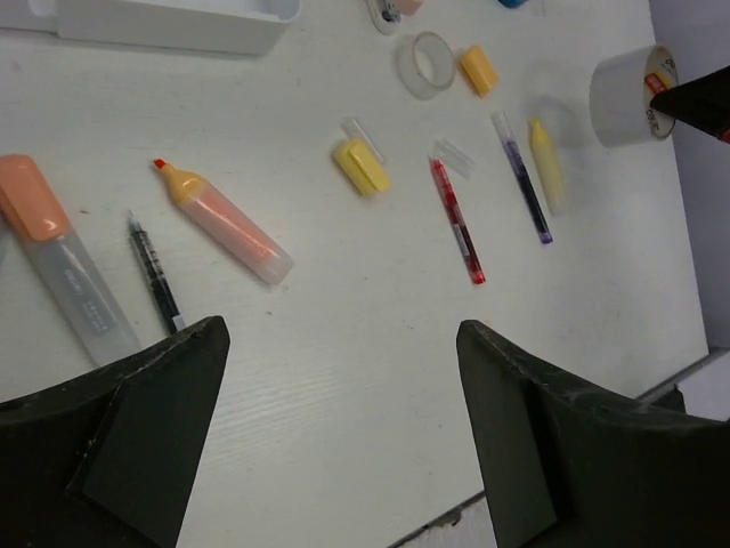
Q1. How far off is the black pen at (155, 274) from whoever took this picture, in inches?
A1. approx. 10.0 inches

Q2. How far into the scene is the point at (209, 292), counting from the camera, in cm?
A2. approx. 27.7 centimeters

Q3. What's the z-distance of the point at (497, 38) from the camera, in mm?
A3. approx. 450 millimeters

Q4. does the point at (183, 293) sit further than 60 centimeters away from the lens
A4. nope

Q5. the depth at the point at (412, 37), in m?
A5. approx. 0.387 meters

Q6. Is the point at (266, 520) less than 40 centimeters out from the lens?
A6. yep

